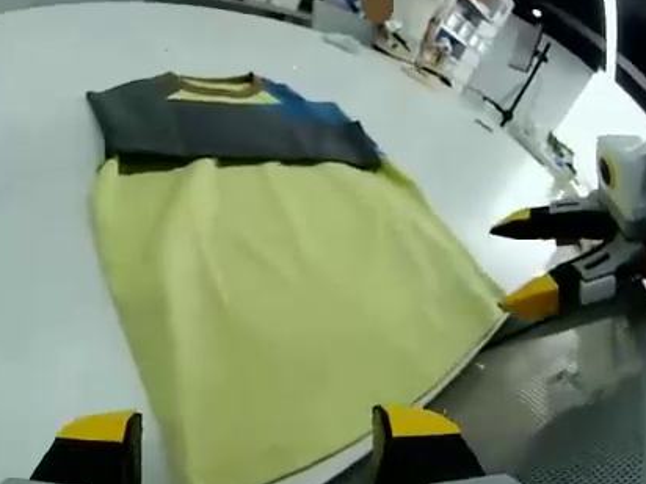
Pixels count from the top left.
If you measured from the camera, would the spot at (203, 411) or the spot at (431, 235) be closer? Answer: The spot at (203, 411)
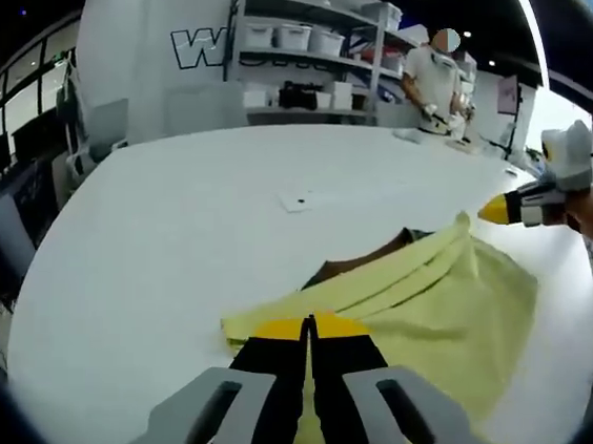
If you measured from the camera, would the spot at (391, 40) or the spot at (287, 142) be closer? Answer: The spot at (287, 142)
